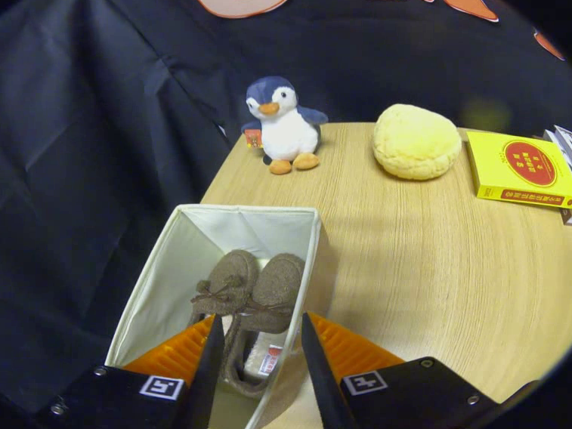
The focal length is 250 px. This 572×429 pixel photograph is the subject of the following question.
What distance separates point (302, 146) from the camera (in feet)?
1.64

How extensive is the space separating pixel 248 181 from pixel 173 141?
17.90 inches

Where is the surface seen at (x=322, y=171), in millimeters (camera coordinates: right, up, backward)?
(78, 104, -519)

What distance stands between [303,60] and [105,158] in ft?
2.24

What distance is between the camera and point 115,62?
0.52m

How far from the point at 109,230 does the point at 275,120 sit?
1.978ft

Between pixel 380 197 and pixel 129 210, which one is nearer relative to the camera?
pixel 380 197

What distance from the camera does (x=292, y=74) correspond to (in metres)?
0.64

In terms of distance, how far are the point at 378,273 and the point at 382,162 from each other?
0.23m

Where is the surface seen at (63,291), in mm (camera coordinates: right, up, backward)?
(-594, -240, -434)

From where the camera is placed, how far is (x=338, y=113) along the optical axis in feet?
2.27

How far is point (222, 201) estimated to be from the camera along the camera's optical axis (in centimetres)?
55.5

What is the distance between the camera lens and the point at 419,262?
339mm

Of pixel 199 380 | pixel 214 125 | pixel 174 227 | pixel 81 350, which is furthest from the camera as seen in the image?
pixel 214 125

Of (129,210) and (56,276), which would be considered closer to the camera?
(56,276)

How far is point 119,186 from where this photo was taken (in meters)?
0.66

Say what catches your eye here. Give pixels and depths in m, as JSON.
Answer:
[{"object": "open box", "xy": [162, 268], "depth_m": 0.274}, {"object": "worktop", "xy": [434, 276], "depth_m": 0.317}]

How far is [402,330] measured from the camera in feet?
0.93
